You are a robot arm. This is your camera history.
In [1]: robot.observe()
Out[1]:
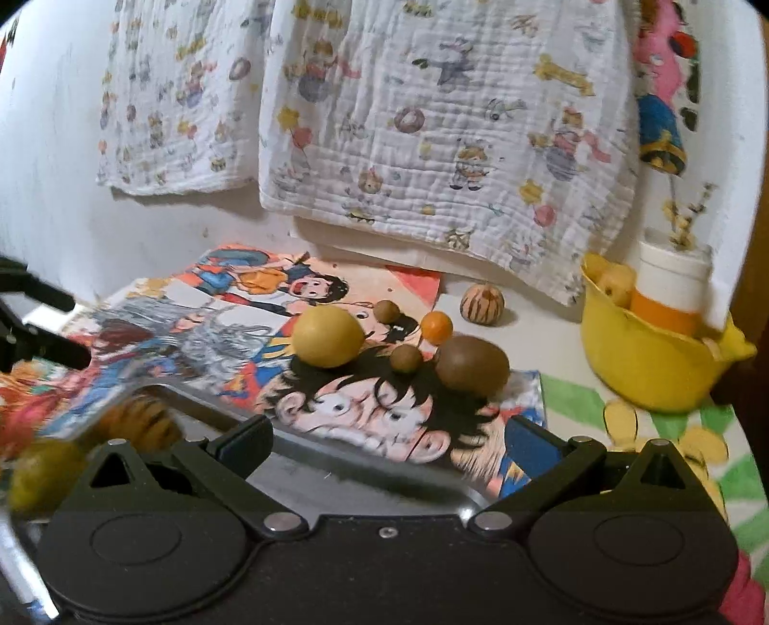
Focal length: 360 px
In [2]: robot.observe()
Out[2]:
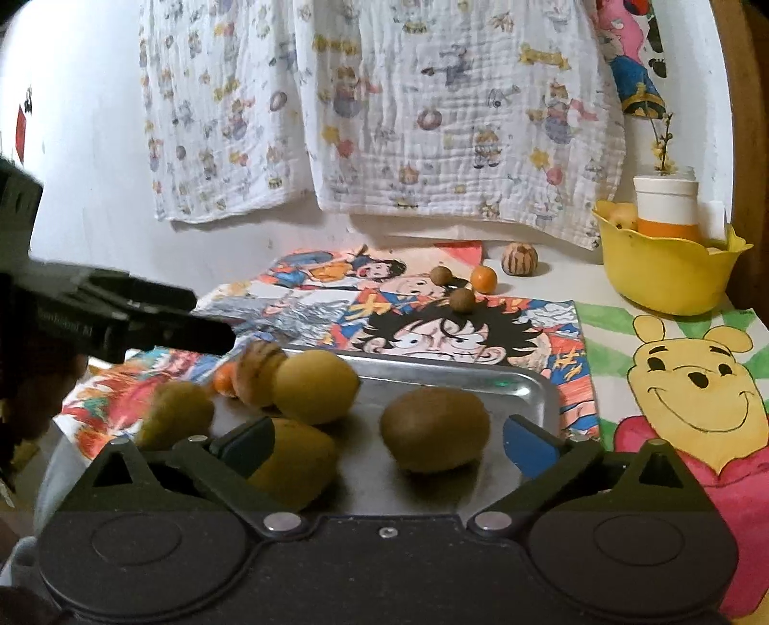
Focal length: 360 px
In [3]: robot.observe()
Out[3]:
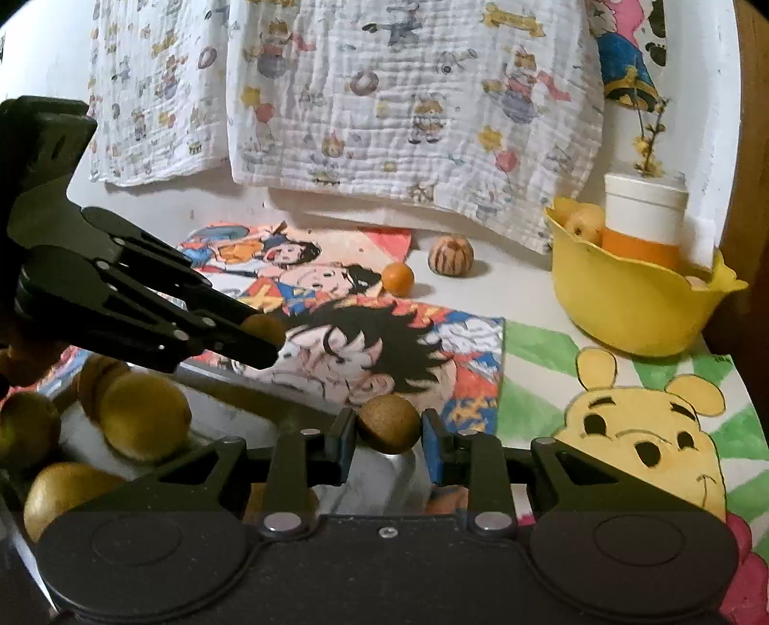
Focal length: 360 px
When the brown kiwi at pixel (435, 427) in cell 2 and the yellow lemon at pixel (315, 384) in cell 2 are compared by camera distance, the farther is the yellow lemon.
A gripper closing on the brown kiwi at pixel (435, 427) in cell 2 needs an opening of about 61 mm.
